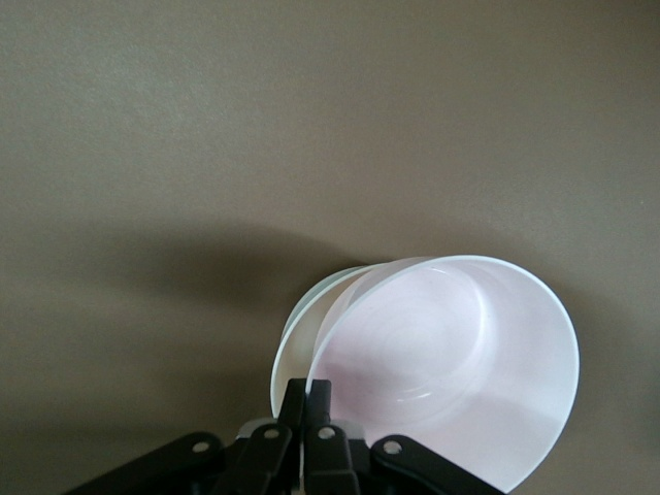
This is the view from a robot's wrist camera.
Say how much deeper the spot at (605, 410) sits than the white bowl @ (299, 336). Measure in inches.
4.2
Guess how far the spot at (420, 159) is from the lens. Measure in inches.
9.4
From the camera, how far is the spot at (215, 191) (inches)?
8.3
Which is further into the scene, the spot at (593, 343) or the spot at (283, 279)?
spot at (593, 343)
